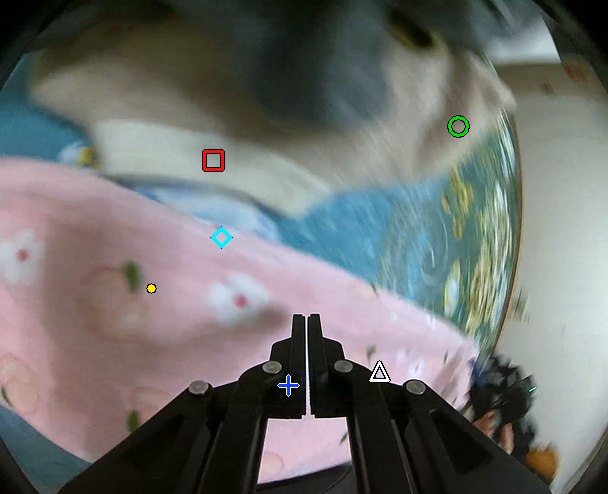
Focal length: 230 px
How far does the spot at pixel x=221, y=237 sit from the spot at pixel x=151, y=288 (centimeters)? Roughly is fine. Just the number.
6
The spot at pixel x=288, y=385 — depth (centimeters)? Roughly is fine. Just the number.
8
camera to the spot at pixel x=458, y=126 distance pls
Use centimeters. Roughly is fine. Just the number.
14
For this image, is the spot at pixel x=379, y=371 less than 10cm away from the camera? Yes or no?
no
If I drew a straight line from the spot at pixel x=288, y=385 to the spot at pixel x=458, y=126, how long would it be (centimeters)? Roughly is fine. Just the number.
23
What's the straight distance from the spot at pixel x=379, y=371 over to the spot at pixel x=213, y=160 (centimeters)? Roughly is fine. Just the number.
25
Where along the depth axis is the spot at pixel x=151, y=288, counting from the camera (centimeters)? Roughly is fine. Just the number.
12
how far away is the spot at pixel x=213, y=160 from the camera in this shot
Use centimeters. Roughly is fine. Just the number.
13
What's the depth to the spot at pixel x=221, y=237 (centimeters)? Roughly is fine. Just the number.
14
